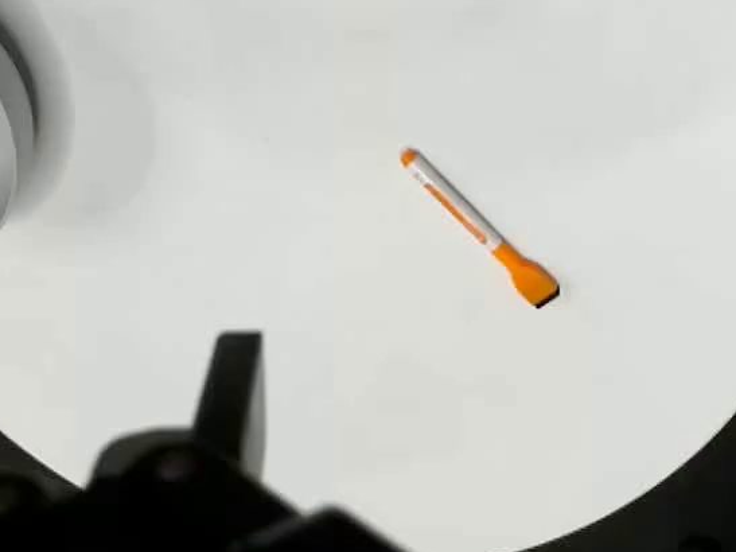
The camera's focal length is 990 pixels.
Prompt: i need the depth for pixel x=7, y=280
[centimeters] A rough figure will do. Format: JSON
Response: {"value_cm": 67}

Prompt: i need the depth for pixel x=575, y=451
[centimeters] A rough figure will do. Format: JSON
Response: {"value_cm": 67}

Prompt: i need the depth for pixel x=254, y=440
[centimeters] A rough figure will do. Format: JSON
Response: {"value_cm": 14}

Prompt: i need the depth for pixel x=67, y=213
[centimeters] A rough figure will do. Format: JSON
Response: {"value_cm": 63}

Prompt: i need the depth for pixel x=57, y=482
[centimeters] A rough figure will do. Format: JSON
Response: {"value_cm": 181}

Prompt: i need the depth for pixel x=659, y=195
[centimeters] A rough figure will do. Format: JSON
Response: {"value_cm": 55}

